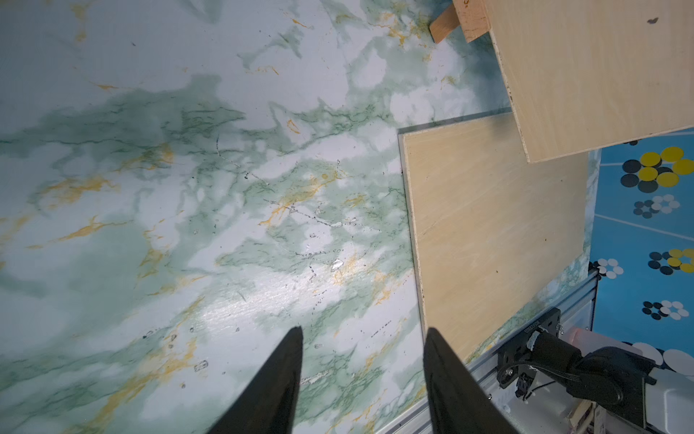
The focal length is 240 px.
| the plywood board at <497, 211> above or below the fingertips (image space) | Above. |
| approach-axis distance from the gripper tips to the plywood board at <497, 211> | 24 cm. |
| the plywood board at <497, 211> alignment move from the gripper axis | Right: 20 cm, then down: 8 cm. |
